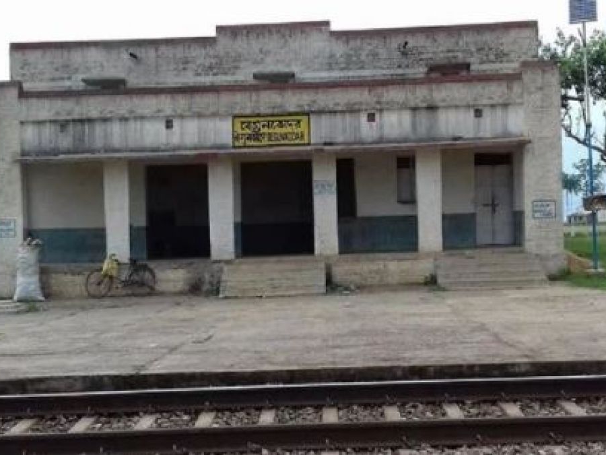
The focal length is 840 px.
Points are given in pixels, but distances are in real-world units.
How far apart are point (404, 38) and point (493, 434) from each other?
20.0 m

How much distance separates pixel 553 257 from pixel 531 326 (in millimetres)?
9102

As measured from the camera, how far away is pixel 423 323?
14001 mm

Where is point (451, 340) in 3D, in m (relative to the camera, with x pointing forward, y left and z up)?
(11.92, -2.10, -1.59)

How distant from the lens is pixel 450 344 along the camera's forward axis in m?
11.4

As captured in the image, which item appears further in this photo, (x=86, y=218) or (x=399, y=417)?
(x=86, y=218)

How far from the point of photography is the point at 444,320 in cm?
1441

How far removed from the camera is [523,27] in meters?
25.7

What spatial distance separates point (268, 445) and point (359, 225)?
16.7m

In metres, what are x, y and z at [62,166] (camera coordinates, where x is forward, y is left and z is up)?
(23.79, 6.83, 1.72)

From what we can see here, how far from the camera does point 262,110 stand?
2202 cm

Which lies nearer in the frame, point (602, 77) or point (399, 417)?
point (399, 417)

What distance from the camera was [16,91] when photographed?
22.1 m

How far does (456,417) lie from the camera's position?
309 inches

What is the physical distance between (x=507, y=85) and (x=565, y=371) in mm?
13559

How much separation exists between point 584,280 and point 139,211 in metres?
12.1

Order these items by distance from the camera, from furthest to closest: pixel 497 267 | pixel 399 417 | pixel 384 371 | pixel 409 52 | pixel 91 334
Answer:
pixel 409 52
pixel 497 267
pixel 91 334
pixel 384 371
pixel 399 417

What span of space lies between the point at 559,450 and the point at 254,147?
52.1ft

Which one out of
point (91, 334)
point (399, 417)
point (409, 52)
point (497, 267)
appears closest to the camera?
point (399, 417)

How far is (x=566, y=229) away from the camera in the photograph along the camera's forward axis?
52.2 m

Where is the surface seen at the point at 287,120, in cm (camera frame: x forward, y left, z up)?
(2201, 40, 281)

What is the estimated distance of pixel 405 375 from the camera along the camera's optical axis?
958cm
